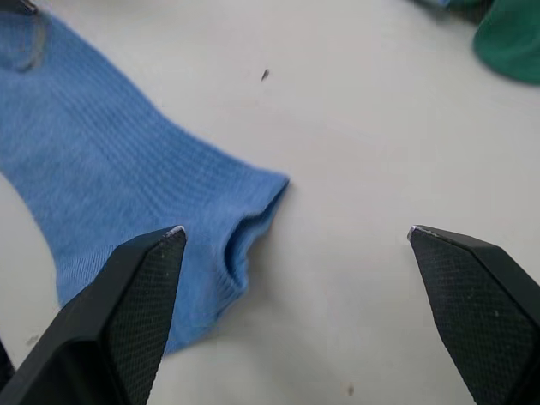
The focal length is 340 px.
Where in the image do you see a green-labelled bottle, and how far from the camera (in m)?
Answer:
No green-labelled bottle visible
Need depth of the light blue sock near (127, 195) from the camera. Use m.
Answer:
0.142
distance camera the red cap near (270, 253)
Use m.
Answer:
Not in the image
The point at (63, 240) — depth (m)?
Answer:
0.138
